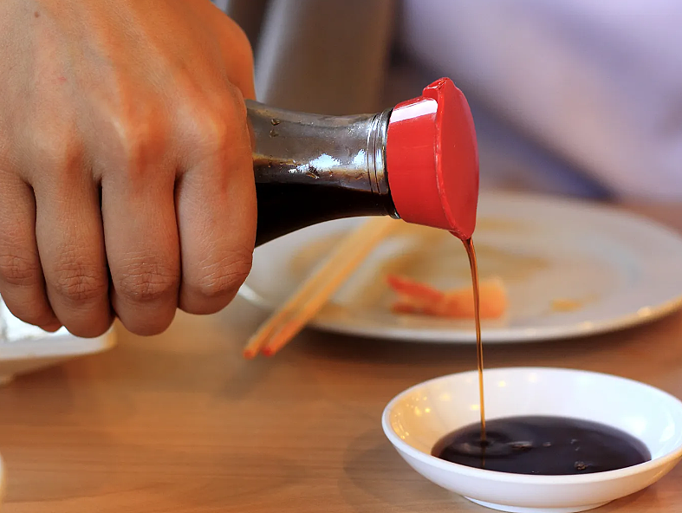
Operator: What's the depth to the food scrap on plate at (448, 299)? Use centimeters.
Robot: 46.0
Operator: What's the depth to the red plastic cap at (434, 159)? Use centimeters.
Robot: 31.2
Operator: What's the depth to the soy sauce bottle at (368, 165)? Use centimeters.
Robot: 32.6
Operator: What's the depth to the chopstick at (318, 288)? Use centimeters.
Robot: 46.2
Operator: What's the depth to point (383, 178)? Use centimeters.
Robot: 32.5
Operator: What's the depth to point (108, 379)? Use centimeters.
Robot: 42.2
